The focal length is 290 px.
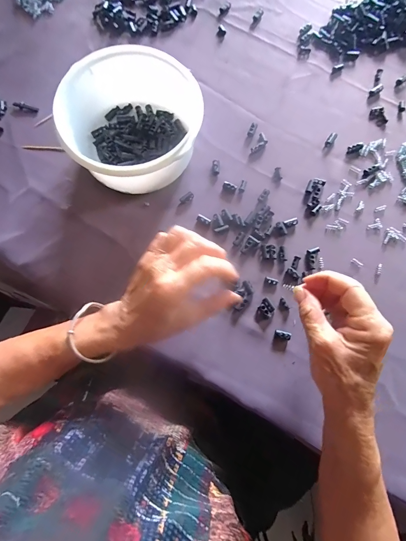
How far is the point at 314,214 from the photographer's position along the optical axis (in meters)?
0.375

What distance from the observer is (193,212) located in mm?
376

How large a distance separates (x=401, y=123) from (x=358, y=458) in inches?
16.50

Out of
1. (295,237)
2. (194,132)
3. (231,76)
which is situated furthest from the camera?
(231,76)

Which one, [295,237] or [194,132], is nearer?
[194,132]

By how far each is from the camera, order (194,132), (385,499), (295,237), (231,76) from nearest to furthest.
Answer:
(385,499) → (194,132) → (295,237) → (231,76)

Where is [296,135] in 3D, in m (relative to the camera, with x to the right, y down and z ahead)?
(0.129, -0.186, 0.399)

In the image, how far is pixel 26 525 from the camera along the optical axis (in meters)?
0.183

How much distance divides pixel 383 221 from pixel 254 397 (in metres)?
0.275

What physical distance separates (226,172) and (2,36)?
0.397 meters

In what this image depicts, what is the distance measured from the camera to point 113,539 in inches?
7.74

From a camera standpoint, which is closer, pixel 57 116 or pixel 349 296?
pixel 349 296

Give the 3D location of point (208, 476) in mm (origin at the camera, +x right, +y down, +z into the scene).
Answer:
(6, 225, 314)

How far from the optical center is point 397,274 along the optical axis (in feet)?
1.175

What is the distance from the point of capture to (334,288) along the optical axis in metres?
0.254

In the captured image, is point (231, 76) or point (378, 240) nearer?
point (378, 240)

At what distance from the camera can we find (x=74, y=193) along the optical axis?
376 mm

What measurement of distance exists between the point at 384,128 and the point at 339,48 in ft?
0.455

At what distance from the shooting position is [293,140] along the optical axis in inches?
15.67

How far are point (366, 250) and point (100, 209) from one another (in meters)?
0.343

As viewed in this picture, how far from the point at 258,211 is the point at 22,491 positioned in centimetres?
34.8

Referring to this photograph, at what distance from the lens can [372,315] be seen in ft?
0.768

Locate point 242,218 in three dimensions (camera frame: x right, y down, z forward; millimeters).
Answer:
(50, -67, 370)
